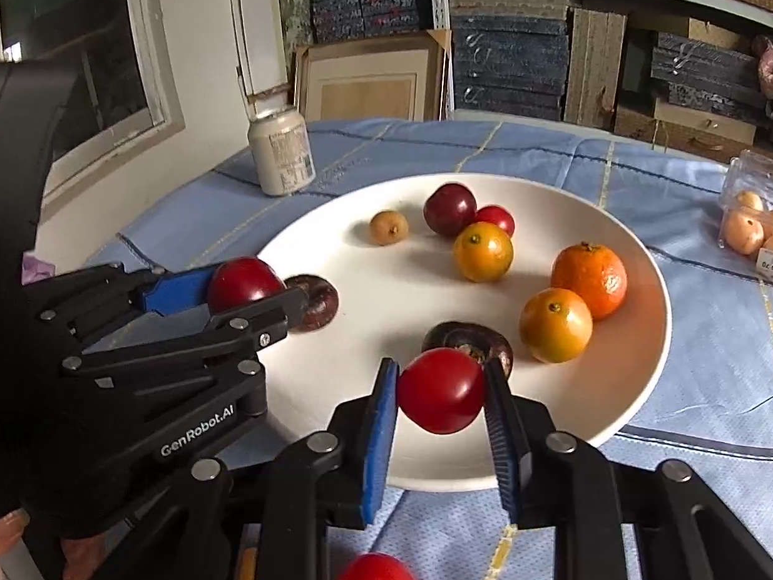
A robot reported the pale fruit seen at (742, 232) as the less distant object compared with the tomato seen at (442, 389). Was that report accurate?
no

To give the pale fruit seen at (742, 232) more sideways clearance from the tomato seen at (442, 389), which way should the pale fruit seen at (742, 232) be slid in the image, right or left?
right

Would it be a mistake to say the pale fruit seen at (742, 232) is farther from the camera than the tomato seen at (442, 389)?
no

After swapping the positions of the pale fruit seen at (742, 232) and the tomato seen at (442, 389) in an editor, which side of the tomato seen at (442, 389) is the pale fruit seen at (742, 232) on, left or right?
left

